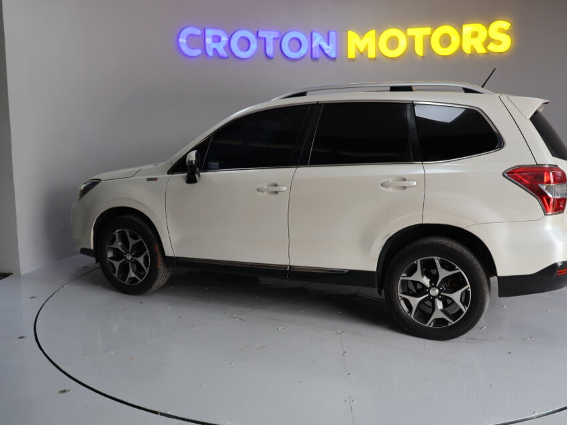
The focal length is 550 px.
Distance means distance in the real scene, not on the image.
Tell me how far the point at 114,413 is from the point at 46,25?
177 inches

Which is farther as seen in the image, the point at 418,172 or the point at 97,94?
the point at 97,94

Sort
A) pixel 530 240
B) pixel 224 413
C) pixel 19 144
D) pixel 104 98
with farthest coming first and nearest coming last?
pixel 104 98 → pixel 19 144 → pixel 530 240 → pixel 224 413

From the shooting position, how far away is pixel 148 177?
4.79 metres

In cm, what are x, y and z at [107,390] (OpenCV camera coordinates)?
(-102, 103, 321)

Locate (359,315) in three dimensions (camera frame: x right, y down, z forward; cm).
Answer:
(60, 82, 438)

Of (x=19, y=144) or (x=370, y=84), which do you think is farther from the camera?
(x=19, y=144)

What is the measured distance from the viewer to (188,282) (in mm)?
5291

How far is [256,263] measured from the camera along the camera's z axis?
431 cm

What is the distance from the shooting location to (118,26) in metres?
6.67

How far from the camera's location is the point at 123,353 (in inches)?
146

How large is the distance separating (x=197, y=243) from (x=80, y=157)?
2.69 m

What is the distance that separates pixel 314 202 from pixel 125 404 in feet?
6.09

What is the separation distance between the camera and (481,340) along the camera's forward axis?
388 centimetres

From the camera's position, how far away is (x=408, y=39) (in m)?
6.95

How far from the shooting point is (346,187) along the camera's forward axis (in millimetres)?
3921

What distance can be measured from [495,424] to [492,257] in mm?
1189

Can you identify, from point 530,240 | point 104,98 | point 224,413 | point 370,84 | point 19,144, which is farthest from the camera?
point 104,98

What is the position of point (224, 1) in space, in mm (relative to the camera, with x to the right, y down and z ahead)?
(-774, -2755, 7188)

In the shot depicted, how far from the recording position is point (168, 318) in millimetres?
4366

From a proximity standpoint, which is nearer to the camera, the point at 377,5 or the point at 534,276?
the point at 534,276

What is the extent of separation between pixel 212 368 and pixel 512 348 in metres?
2.01

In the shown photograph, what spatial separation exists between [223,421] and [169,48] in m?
5.41
